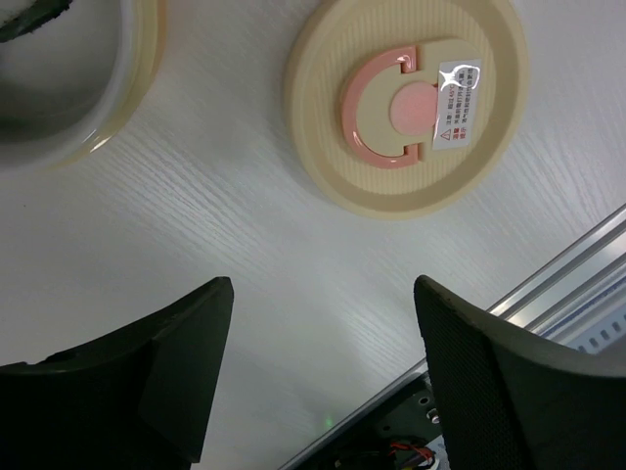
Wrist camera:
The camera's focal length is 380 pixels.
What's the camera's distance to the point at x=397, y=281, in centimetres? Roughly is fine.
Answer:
25 cm from the camera.
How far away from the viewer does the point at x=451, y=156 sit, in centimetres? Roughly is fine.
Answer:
Approximately 20 cm.
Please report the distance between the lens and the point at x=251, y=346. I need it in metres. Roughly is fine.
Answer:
0.26 m from the camera.
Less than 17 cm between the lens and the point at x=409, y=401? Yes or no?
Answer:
No
